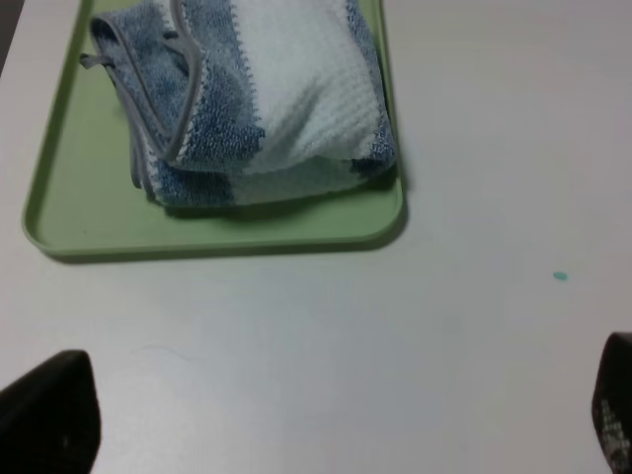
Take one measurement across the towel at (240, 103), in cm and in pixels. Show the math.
Real size ≈ 18.2 cm
Edges: (121, 103), (384, 103)
Size in the image = 384 - 121 = 263 px
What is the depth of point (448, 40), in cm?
50.3
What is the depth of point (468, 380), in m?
0.354
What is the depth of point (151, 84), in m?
0.412
